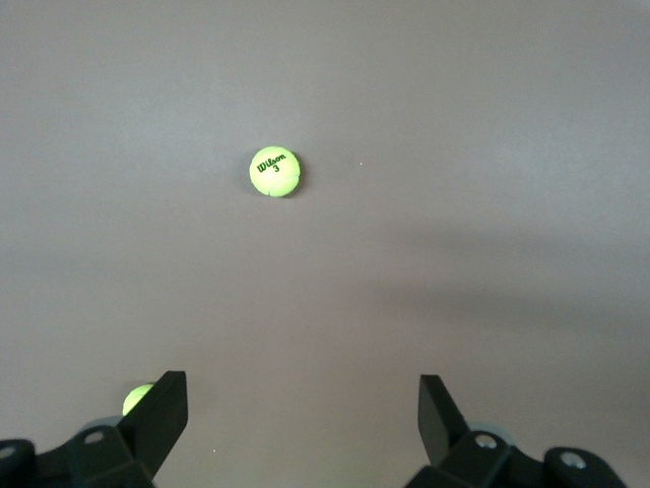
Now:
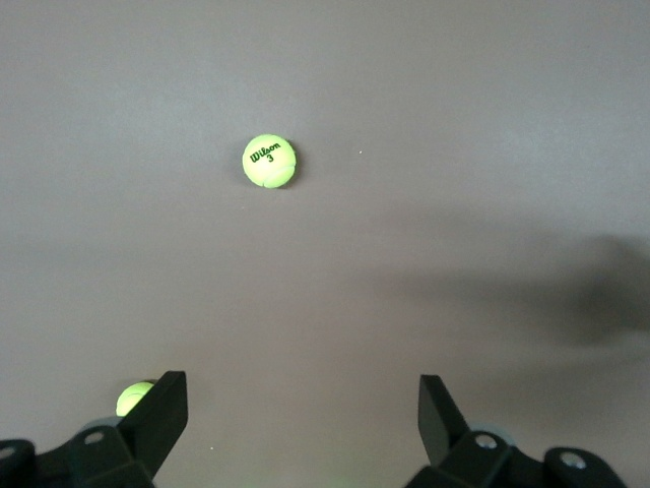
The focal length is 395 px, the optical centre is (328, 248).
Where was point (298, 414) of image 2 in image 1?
[299, 416]
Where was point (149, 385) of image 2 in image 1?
[150, 386]
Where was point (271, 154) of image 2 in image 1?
[277, 164]
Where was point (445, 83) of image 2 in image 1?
[440, 100]
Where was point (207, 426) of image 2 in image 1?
[210, 428]
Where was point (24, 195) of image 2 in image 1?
[40, 202]
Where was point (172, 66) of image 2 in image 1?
[184, 82]
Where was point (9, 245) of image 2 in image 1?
[24, 250]
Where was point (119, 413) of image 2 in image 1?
[123, 414]
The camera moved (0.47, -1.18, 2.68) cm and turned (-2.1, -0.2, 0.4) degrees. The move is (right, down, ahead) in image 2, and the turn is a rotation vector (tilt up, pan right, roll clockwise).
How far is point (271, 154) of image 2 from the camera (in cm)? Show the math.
Same point in image 1: (277, 164)
Lens distortion: small
With the camera's turn undone = (277, 164) rotated by (2.1, 0.2, -0.4) degrees = (277, 149)
Parallax in x = 277 - 271 = 6 px, too small to triangulate
Depth: about 49.1 cm
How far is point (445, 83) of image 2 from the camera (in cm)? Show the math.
Same point in image 1: (440, 100)
Lens distortion: small
With the camera's turn undone = (440, 100) rotated by (2.1, 0.2, -0.4) degrees = (442, 82)
Parallax in x = 442 - 445 = -3 px, too small to triangulate
Depth: about 52.4 cm
